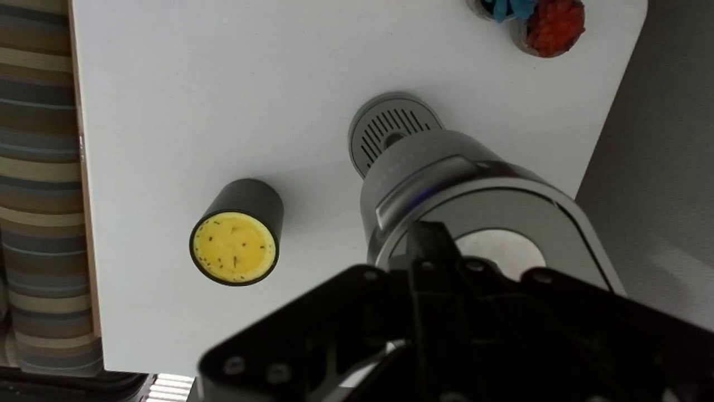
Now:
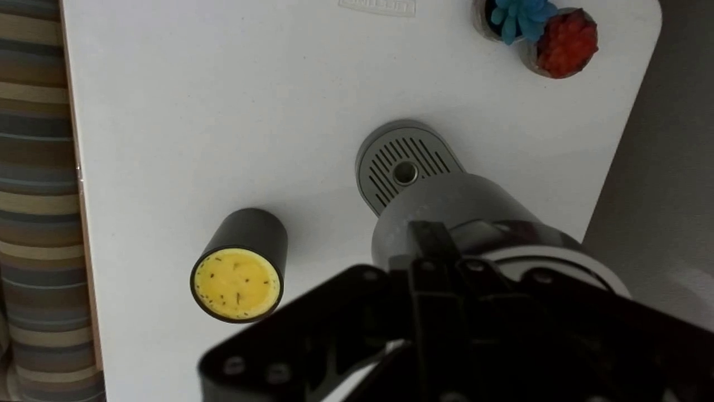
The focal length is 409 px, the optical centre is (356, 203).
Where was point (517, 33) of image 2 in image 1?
[509, 12]
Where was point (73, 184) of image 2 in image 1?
[75, 152]
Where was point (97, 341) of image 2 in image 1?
[95, 307]
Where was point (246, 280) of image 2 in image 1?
[243, 244]
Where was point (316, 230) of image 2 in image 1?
[310, 202]
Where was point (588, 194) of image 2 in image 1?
[573, 173]
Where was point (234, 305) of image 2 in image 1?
[231, 269]
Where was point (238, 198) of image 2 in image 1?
[236, 168]
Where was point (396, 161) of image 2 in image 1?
[387, 131]
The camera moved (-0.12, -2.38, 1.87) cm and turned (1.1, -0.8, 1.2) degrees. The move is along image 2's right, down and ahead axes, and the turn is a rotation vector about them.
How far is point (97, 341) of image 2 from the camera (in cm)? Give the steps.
Same point in image 1: (95, 307)
Lens distortion: small
With the camera's turn undone = (95, 307) rotated by (-1.1, 0.8, -1.2) degrees = (104, 320)
Shift in y = 320 − 341 = -21 px
Pixels from centre = 320 − 203 = 117 px
Depth = (focal length × move down − pixels from centre × move ahead) / shift = (409 × (-2.38) − 117 × 1.87) / (-21) = (-973.42 − 218.79) / (-21) = -1192.21 / (-21) = 56.8 cm
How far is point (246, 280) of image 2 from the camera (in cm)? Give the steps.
Same point in image 1: (243, 244)
Lens distortion: small
With the camera's turn undone = (243, 244) rotated by (-1.1, 0.8, -1.2) degrees = (250, 254)
Shift in y = 254 − 280 = -26 px
Pixels from centre = 254 − 203 = 51 px
Depth = (focal length × move down − pixels from centre × move ahead) / shift = (409 × (-2.38) − 51 × 1.87) / (-26) = (-973.42 − 95.37) / (-26) = -1068.79 / (-26) = 41.1 cm
